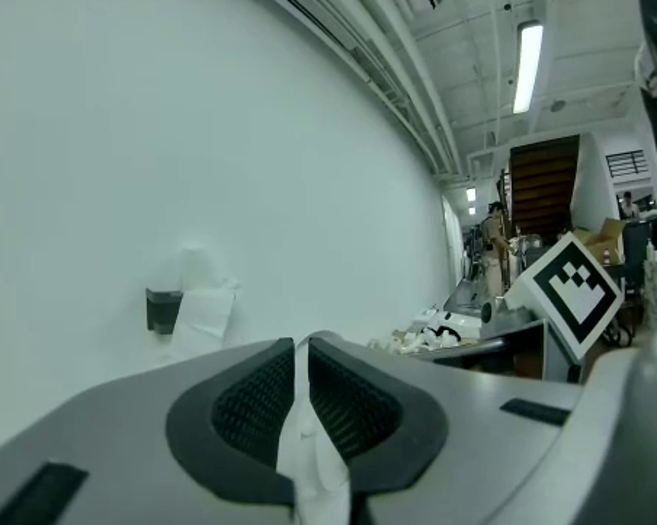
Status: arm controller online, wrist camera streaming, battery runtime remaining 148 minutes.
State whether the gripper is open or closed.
The gripper is nearly closed, with a thin white material between its fingers.
Compute the depth of the point at x=204, y=300 in camera coordinates. [meters] A rough figure will do.
~0.42 m.
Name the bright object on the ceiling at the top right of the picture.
A ceiling light
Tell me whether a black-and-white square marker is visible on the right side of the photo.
Yes, a black-and-white square marker is visible on the right.
Say the depth of the spot at pixel x=205, y=330. [meters] A rough figure will do.
~0.42 m.
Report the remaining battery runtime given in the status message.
148 minutes
How much distance separates the camera from the spot at pixel x=484, y=195 in meters? A rough figure will do.
~4.80 m.
